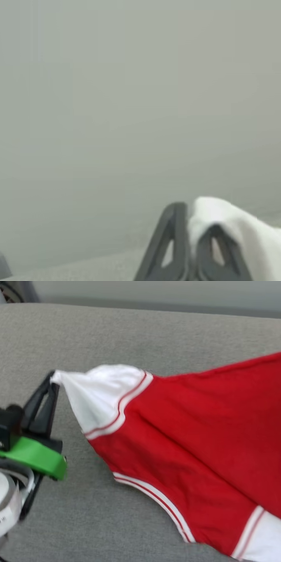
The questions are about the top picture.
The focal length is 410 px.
(1) What's the distance from my viewpoint to the spot at (71, 39)? (Unit: cm)
Solution: 45.8 centimetres
(2) Work out how far the pale wall @ (228, 28) is from the camera's viewpoint. (Unit: cm)
Solution: 47.5 centimetres
(3) Calculate the distance from the spot at (17, 41) to the pale wall @ (228, 28). (Unit: cm)
Solution: 23.3 centimetres
(4) Please tell me the depth of the spot at (17, 41) as seen from the camera. (Unit: cm)
Solution: 45.3 centimetres
(5) Please report the distance between the lens and the spot at (129, 141). (Unit: cm)
Solution: 50.9 centimetres
